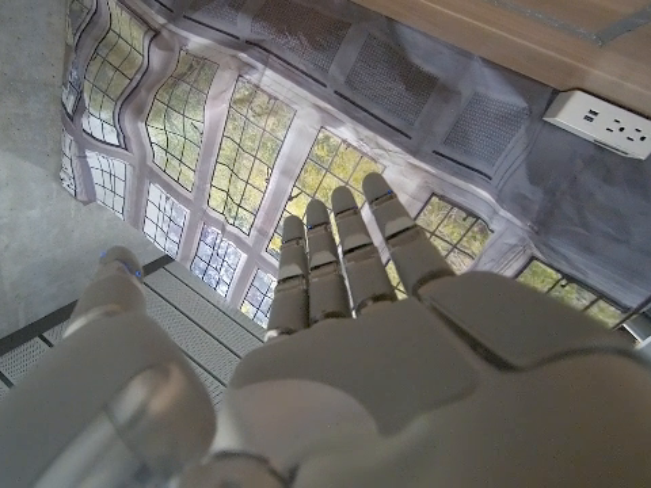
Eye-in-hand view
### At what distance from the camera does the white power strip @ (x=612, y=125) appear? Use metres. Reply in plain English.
Somewhere near 0.548 meters.

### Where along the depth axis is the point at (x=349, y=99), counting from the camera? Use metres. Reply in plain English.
Its depth is about 0.661 meters.

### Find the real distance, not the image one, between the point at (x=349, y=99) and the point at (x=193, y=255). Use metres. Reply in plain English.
Best guess: 0.661 meters.

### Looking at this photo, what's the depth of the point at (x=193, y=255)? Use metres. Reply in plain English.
Somewhere near 0.964 meters.

